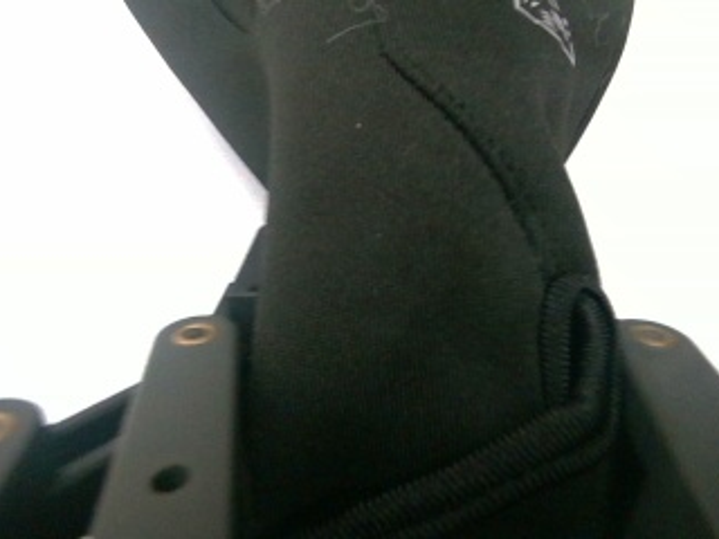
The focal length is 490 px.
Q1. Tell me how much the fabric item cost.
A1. Can't tell from the photo.

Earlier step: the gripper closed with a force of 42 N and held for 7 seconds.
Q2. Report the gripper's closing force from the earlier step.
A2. 42 N

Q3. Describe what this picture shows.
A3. A close-up of a dark fabric item with a seam, ribbed trim and some pale markings, held near dark gripper parts against a bright white background.

Q4. What distance separates pixel 517,472 from the camera (metres)? Answer in JSON.
A4. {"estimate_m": 0.067}

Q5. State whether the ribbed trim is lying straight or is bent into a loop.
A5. The ribbed trim is bent into a loop on the right side.

